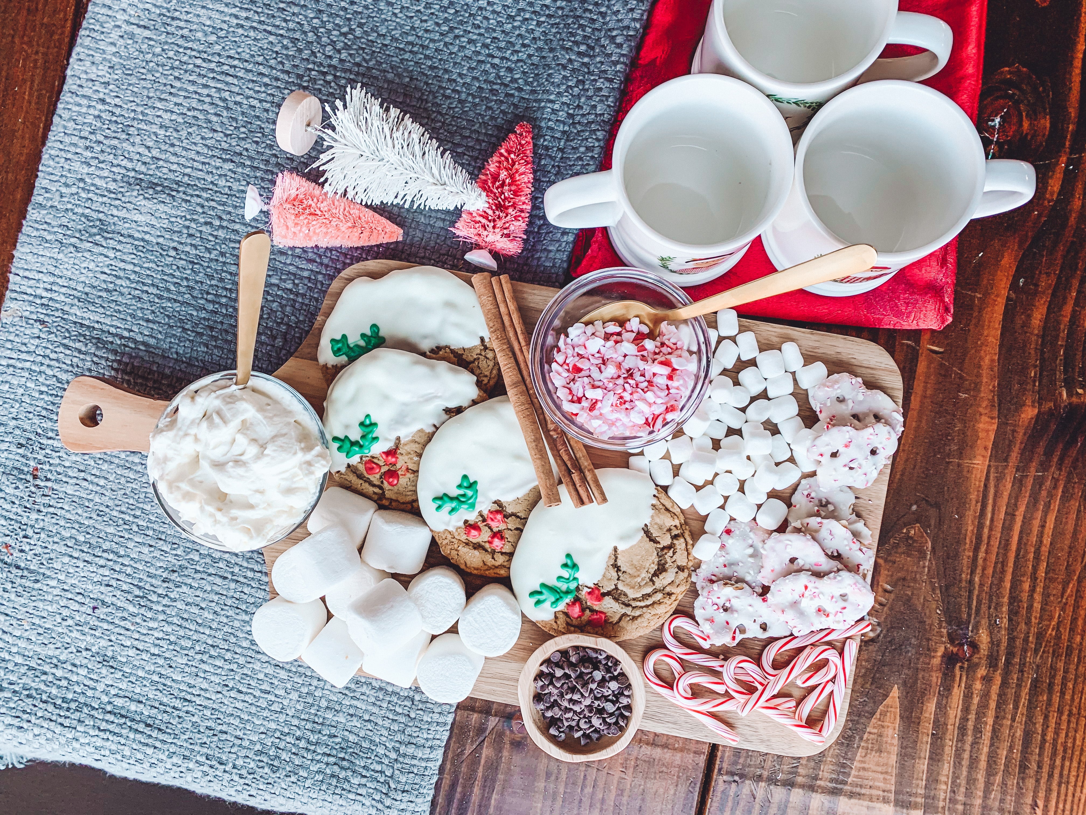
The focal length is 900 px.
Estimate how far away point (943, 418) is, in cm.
50.5
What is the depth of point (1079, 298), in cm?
50.4
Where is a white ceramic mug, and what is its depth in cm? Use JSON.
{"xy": [890, 180], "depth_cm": 45.3}
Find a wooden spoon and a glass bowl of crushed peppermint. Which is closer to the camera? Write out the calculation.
Wooden spoon: at (745, 291), depth: about 39.0 cm
Glass bowl of crushed peppermint: at (618, 362), depth: about 43.7 cm
Comparison: 39.0 < 43.7
Closer to the camera: wooden spoon
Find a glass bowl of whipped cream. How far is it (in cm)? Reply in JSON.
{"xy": [238, 462], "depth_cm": 42.2}
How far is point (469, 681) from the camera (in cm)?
46.5
